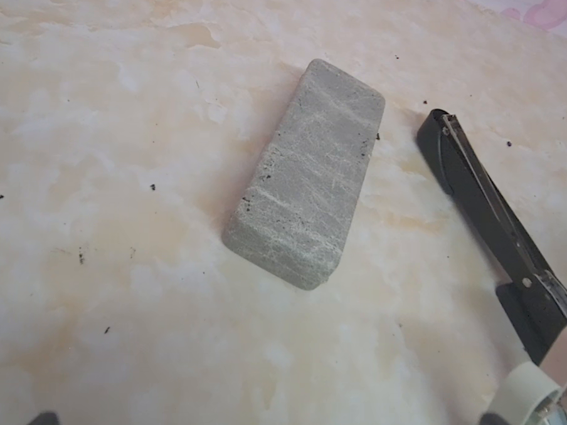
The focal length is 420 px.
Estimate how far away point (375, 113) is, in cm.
31.0
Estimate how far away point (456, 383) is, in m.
0.255
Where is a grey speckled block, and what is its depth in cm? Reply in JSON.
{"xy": [290, 222], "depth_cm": 23.7}
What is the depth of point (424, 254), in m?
0.301
